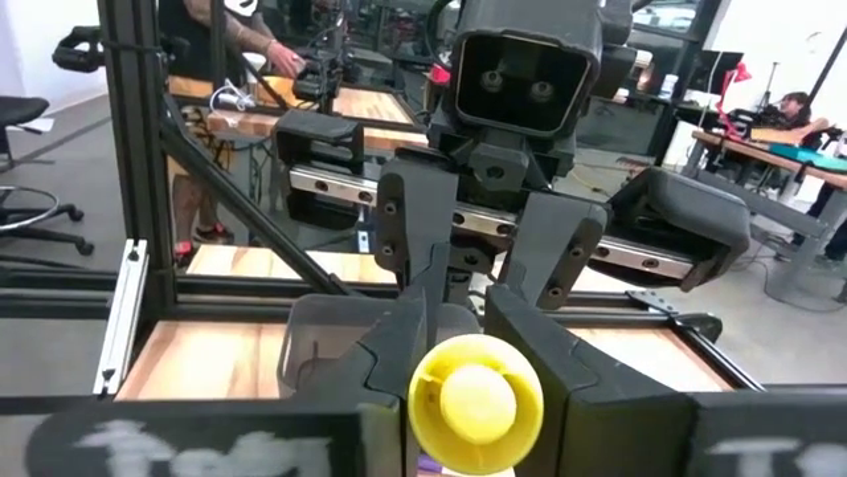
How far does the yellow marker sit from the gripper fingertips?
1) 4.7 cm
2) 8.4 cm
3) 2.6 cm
1
